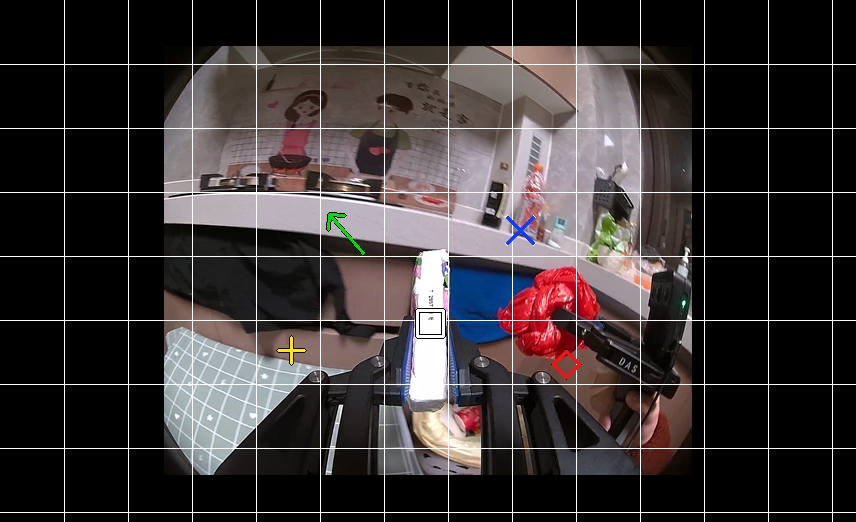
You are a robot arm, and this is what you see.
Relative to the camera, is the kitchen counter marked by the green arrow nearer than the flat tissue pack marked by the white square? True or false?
False
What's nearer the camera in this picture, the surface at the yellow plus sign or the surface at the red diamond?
The surface at the yellow plus sign is nearer.
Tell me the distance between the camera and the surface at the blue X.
Maybe 67.3 cm.
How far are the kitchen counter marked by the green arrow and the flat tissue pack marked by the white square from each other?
Around 22.4 cm.
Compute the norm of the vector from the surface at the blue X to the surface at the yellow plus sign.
It's about 77.3 cm.
